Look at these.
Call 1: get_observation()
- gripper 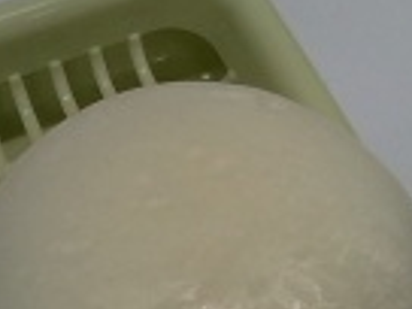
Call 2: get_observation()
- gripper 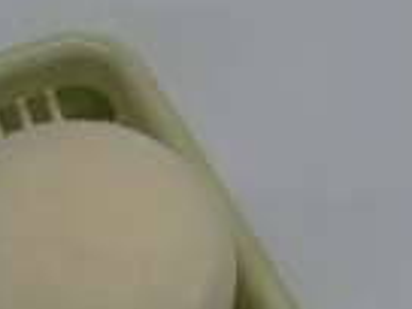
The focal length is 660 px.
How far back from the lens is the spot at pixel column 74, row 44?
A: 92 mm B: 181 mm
B
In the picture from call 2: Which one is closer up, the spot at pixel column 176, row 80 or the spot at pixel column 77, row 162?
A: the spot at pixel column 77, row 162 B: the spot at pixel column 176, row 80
A
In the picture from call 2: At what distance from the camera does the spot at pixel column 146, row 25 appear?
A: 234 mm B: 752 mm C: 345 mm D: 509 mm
A
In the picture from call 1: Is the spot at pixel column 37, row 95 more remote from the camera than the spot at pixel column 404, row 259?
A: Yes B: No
A
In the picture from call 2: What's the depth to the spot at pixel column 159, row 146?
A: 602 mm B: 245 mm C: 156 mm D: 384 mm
C
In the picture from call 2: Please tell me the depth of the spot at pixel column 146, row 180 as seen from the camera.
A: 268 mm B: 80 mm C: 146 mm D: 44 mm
C
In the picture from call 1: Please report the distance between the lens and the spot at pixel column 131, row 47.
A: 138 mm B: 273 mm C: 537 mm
A
